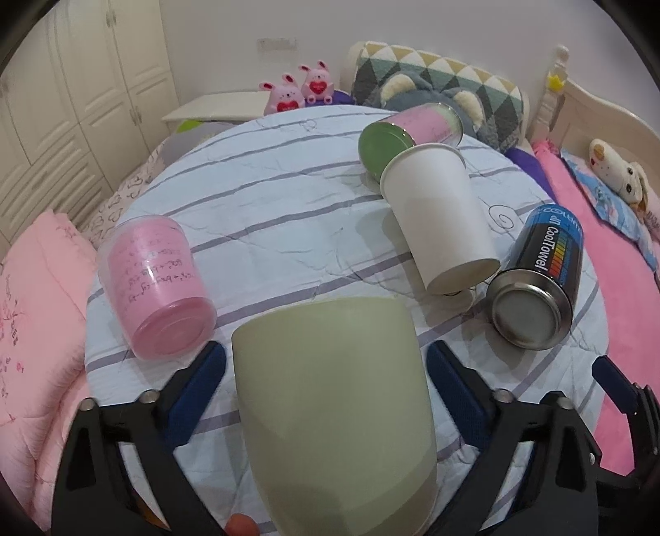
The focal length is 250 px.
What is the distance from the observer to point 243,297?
6.12 inches

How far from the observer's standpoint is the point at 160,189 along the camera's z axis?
0.227 meters

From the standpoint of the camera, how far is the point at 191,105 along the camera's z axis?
3.631 feet

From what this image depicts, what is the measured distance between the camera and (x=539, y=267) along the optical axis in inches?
3.99

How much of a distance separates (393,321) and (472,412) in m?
0.043

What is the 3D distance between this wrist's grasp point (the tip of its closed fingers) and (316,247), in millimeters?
72

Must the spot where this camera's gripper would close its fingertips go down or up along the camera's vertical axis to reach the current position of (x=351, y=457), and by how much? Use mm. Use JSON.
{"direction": "down", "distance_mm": 17}

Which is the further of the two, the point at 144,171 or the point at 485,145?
the point at 144,171

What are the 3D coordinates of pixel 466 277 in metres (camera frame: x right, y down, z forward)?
(0.084, 0.004, 0.134)

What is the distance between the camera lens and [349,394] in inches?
2.55

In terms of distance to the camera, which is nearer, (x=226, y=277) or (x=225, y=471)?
(x=225, y=471)

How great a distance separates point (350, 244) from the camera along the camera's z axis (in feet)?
0.599

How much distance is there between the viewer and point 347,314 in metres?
0.074

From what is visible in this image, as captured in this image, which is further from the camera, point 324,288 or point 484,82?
point 484,82

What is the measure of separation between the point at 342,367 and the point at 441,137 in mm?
226

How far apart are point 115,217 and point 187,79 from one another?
1087 mm

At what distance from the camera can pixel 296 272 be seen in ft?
0.550

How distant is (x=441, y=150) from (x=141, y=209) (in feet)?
0.909

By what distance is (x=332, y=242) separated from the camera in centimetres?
18.3

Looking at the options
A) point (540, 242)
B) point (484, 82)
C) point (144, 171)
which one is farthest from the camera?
point (144, 171)

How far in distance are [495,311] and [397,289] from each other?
6.8 cm

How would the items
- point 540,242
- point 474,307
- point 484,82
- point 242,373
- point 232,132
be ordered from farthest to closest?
1. point 484,82
2. point 232,132
3. point 474,307
4. point 540,242
5. point 242,373

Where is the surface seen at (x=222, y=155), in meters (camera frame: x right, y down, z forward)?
(-0.119, -0.135, 0.258)

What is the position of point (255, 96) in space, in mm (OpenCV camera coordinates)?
(-356, -910, 1062)

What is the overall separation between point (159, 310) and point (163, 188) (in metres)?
0.195

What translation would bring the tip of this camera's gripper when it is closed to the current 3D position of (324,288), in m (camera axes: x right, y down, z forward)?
(0.000, -0.024, 0.030)

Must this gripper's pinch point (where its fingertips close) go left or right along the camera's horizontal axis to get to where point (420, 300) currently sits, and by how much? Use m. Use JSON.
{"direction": "right", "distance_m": 0.063}
